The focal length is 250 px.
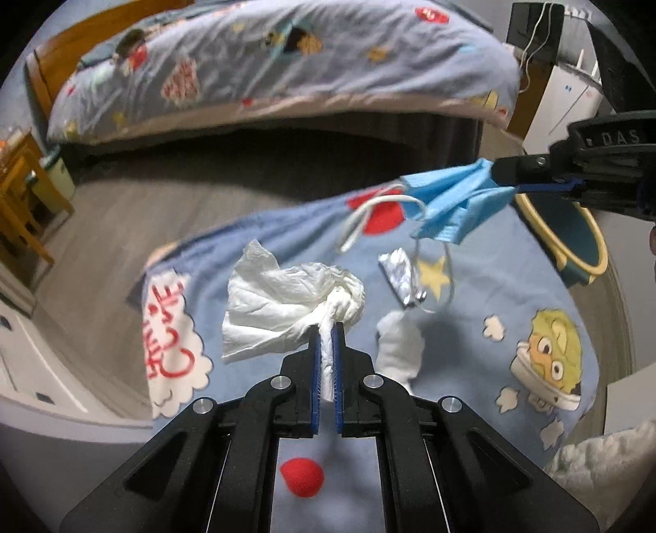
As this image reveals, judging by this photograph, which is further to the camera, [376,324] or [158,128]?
[158,128]

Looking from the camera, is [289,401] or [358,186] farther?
[358,186]

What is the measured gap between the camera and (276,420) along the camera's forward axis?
62 millimetres

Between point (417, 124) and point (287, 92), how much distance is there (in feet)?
0.987

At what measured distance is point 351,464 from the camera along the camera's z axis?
0.161 m

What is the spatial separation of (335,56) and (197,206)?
528 mm

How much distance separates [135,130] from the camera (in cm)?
58.5

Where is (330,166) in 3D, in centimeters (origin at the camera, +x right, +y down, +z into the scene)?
(0.6, -31.3, 71.0)

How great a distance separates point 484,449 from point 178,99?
842mm

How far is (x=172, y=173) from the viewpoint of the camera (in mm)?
711

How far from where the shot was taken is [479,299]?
0.242m

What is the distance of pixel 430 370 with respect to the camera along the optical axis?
20.5 centimetres

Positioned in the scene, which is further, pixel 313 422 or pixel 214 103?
pixel 214 103

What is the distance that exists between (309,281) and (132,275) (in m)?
0.624

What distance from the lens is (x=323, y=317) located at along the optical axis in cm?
12.5

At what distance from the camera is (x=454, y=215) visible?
129 millimetres

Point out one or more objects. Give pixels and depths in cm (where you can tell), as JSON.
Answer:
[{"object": "blue cartoon-print quilt", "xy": [471, 328], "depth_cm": 22.6}, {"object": "crinkled foil wrapper", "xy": [404, 276], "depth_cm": 24.8}, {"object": "crumpled white tissue", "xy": [283, 303]}]

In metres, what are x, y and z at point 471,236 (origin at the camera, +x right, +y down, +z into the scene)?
(0.184, -0.044, 0.286)
